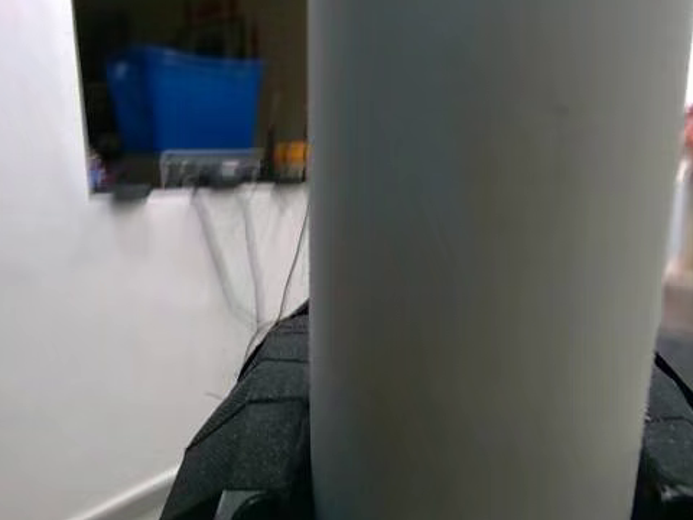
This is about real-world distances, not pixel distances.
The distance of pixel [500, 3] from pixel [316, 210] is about 27mm.
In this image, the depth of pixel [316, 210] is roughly 63mm.
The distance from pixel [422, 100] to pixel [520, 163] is 11mm.
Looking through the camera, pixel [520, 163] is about 54mm away.
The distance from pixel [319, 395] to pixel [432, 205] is 23mm.
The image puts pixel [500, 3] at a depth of 51mm.
